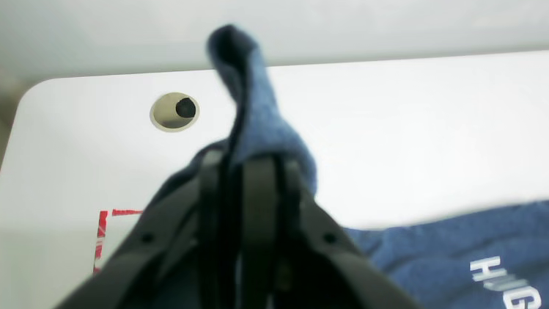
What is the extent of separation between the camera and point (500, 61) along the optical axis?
23.34 inches

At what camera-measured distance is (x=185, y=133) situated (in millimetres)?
525

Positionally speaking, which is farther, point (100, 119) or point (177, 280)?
point (100, 119)

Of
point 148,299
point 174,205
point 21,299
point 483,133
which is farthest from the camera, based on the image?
point 483,133

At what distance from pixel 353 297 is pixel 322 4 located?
52.9 centimetres

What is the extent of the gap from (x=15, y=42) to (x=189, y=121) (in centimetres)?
28.6

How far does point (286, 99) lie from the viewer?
557mm

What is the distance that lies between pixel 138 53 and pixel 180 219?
55.4cm

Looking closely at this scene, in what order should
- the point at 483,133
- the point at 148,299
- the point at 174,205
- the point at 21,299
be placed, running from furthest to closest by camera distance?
the point at 483,133 → the point at 21,299 → the point at 174,205 → the point at 148,299

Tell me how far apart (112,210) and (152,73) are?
224mm

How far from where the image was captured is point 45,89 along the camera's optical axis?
57.2cm

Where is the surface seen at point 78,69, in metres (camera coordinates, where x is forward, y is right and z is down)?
(0.606, -0.301, -0.129)

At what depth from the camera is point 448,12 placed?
56.8cm

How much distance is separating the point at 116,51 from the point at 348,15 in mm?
330

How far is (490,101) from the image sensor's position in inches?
21.71

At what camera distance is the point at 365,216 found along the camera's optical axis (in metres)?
0.458

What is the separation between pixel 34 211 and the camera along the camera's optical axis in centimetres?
46.1

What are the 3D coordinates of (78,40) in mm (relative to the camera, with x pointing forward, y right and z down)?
(569, -281, -162)

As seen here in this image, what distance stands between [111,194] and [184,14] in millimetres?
258

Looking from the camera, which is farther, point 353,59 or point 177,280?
point 353,59

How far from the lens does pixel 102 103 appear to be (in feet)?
1.820

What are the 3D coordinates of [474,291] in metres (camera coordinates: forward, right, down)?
(0.393, 0.196, 0.136)

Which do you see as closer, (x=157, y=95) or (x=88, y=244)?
(x=88, y=244)
